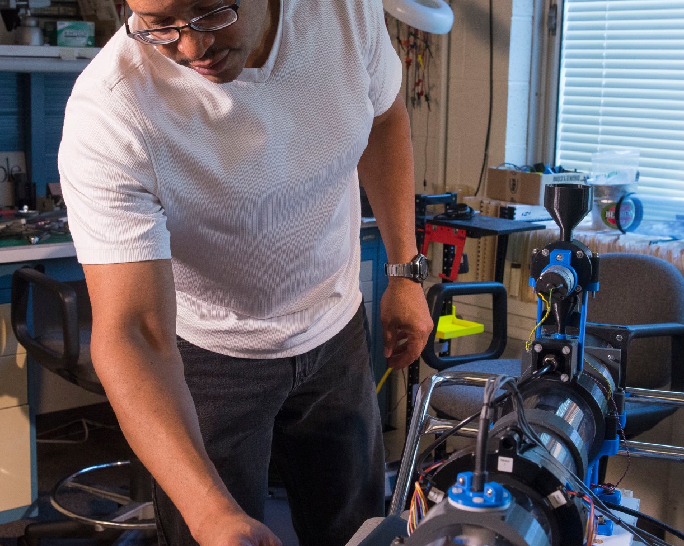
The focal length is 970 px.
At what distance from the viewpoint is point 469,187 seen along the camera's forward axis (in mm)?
3355

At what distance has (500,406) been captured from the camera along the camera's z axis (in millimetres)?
986

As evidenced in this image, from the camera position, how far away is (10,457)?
281 centimetres

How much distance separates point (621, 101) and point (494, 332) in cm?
109

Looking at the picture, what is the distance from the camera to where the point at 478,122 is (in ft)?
10.9

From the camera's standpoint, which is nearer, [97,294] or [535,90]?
[97,294]

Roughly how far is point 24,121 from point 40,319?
71cm

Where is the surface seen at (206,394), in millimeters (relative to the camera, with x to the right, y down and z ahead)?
(-204, 183, 1483)

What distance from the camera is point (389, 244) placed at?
1.76m

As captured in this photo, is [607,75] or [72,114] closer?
[72,114]

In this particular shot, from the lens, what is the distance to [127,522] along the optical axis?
8.77 feet

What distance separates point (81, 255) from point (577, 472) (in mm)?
677

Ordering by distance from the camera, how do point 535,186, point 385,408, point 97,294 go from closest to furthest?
1. point 97,294
2. point 535,186
3. point 385,408

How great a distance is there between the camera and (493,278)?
118 inches

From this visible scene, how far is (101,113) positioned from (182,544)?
0.64m

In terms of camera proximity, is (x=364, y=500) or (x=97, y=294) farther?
(x=364, y=500)

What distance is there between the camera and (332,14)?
148cm

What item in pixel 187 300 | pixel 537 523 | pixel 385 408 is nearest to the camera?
pixel 537 523

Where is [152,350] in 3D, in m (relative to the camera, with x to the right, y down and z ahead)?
(-0.23, 0.10, 1.21)

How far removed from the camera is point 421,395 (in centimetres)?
153

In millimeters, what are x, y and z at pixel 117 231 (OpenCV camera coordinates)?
(-278, -53, 1230)

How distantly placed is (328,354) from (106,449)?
2.22 meters

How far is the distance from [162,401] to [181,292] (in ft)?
1.17
